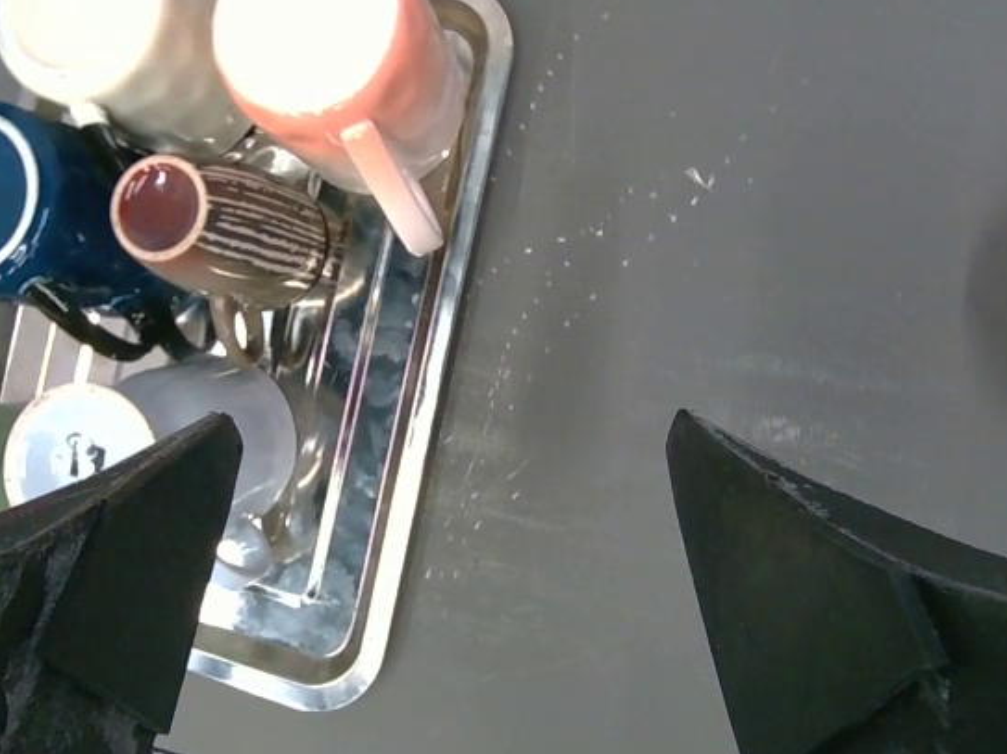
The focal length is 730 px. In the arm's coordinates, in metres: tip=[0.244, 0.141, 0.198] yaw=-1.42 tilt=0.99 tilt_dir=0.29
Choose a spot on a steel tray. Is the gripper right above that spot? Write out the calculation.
Steel tray: pixel (356, 362)
Going straight down, the gripper lands at: (545, 419)
Offset right in the image: about -0.090 m
Offset up in the image: about 0.027 m
Image right, in the arm's axes = (cos(yaw), sin(yaw)) = (cos(-1.42), sin(-1.42)) = (0.150, -0.989)
Image up, in the arm's axes = (-sin(yaw), cos(yaw)) = (0.989, 0.150)
Move = offset right * image right + offset up * image up = -0.090 * (0.150, -0.989) + 0.027 * (0.989, 0.150) = (0.013, 0.093) m
New position = tip + move = (0.244, 0.141) + (0.013, 0.093) = (0.257, 0.234) m
Length of the move = sqrt(0.013^2 + 0.093^2) = 0.094 m
Lined up (within 0.02 m)? 0.094 >= 0.02, so no
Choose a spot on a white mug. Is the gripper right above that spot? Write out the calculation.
White mug: pixel (102, 12)
Going straight down, the gripper lands at: (545, 419)
Offset right in the image: about -0.166 m
Offset up in the image: about 0.162 m
Image right, in the arm's axes = (cos(yaw), sin(yaw)) = (cos(-1.42), sin(-1.42)) = (0.150, -0.989)
Image up, in the arm's axes = (-sin(yaw), cos(yaw)) = (0.989, 0.150)
Move = offset right * image right + offset up * image up = -0.166 * (0.150, -0.989) + 0.162 * (0.989, 0.150) = (0.135, 0.188) m
New position = tip + move = (0.244, 0.141) + (0.135, 0.188) = (0.379, 0.329) m
Length of the move = sqrt(0.135^2 + 0.188^2) = 0.231 m
Lined up (within 0.02 m)? 0.231 >= 0.02, so no
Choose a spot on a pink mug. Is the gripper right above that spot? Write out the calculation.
Pink mug: pixel (336, 58)
Going straight down, the gripper lands at: (545, 419)
Offset right in the image: about -0.064 m
Offset up in the image: about 0.130 m
Image right, in the arm's axes = (cos(yaw), sin(yaw)) = (cos(-1.42), sin(-1.42)) = (0.150, -0.989)
Image up, in the arm's axes = (-sin(yaw), cos(yaw)) = (0.989, 0.150)
Move = offset right * image right + offset up * image up = -0.064 * (0.150, -0.989) + 0.130 * (0.989, 0.150) = (0.119, 0.083) m
New position = tip + move = (0.244, 0.141) + (0.119, 0.083) = (0.363, 0.224) m
Length of the move = sqrt(0.119^2 + 0.083^2) = 0.145 m
Lined up (within 0.02 m)? 0.145 >= 0.02, so no
